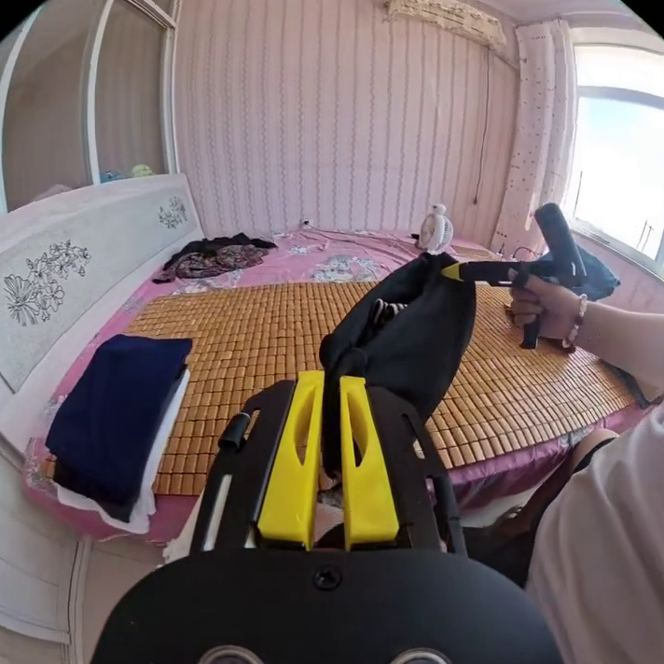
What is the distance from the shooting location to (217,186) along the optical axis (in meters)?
1.635

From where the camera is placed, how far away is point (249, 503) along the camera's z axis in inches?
2.33

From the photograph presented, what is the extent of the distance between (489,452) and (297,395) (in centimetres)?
46.0

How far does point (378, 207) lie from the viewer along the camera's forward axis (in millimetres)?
1900

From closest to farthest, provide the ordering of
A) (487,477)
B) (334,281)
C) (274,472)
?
(274,472) → (487,477) → (334,281)

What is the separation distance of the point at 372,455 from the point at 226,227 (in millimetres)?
2100

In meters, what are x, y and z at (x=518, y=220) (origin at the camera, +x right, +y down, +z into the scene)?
(1.510, -0.973, 1.756)

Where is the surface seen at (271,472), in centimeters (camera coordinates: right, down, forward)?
(-1.8, 4.1, 6.9)

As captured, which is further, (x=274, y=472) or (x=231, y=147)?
(x=231, y=147)

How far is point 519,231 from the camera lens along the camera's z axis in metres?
1.755

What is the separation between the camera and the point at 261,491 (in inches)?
2.47

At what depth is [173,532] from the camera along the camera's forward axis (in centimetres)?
29.4

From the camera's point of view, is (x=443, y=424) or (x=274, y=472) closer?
(x=274, y=472)

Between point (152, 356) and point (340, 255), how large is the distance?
3.524ft

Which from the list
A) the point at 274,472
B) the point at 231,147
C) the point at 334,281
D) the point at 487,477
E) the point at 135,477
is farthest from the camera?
the point at 231,147

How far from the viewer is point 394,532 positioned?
0.053 m

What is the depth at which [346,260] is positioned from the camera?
4.184ft

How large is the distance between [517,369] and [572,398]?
0.588 ft

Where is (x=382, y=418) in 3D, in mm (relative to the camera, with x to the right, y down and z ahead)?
(19, 31, 91)

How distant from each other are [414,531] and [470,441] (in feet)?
1.494

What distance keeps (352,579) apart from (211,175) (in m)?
2.106

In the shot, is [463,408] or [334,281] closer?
[463,408]

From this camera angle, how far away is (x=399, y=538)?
0.174 ft
